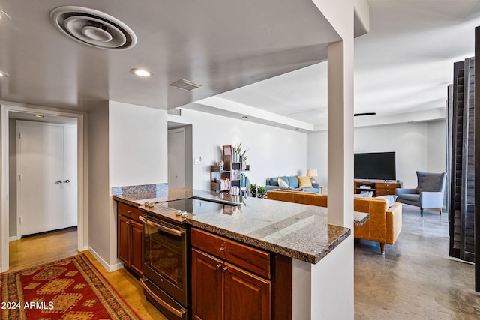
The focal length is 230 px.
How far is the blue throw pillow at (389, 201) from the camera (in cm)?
400.0
